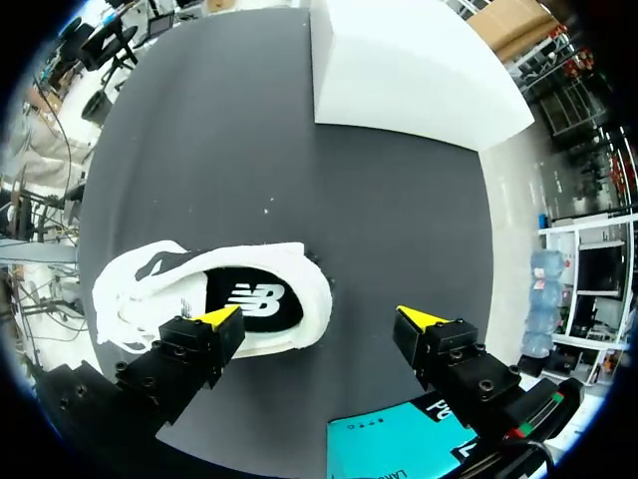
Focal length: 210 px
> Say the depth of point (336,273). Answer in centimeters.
22.9 cm
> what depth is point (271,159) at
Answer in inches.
9.1 in
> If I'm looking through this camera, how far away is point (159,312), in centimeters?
11.2 cm
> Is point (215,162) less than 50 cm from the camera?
yes
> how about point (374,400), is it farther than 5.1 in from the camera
yes
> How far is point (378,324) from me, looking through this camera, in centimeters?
23.2 cm
